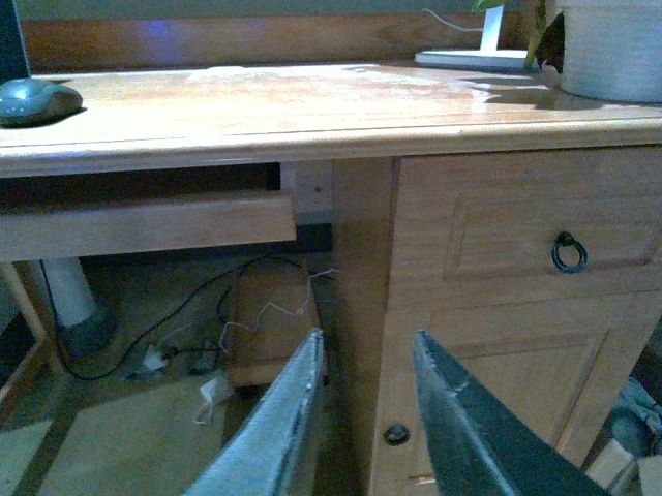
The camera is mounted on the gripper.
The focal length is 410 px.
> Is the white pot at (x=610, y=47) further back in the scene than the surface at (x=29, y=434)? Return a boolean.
False
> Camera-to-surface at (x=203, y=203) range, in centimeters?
37.1
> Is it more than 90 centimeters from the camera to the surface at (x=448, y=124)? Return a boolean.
False
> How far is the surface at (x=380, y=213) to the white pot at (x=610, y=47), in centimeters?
30.5
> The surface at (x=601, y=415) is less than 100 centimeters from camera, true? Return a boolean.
True
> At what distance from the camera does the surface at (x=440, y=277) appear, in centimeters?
46.3
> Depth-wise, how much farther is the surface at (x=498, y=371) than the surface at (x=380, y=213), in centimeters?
10.5
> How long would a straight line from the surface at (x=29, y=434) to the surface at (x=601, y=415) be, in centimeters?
121.5
